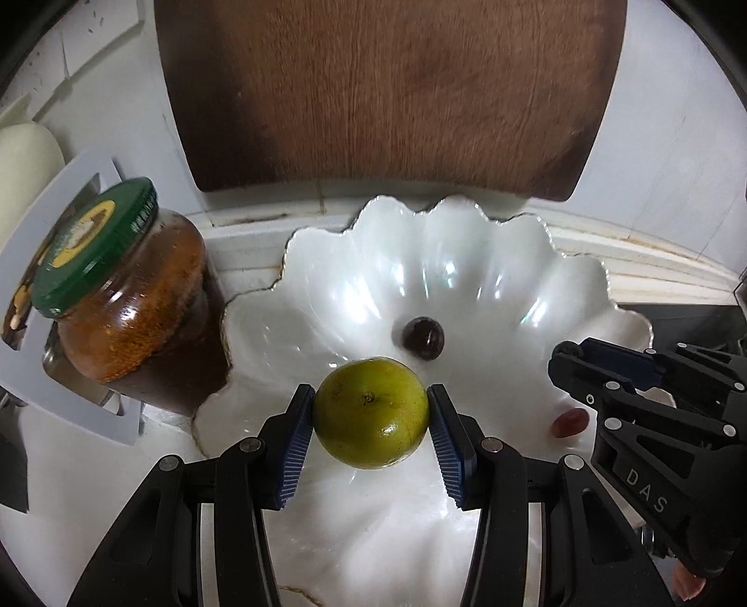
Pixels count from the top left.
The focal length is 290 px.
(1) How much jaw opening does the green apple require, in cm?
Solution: ~4.5cm.
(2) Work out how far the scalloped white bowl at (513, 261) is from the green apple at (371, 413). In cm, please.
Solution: ~17.6cm.
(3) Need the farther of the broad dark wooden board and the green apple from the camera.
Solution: The broad dark wooden board.
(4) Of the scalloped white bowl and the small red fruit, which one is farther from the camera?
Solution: The scalloped white bowl.
